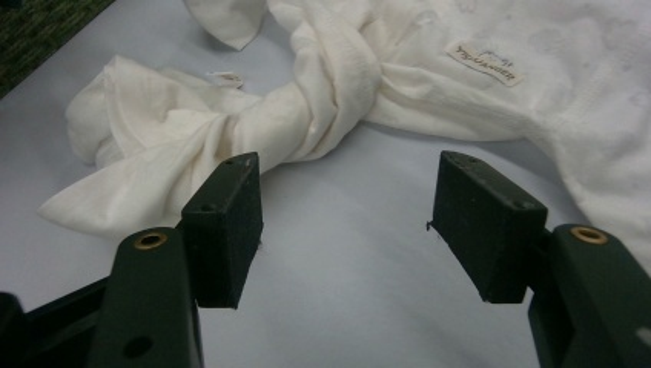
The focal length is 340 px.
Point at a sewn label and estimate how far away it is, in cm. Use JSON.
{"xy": [484, 62], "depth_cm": 18.4}
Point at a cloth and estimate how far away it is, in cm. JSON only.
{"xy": [462, 69], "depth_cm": 18.4}
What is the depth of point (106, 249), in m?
0.21
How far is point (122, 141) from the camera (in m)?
0.18
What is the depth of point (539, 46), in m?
0.18
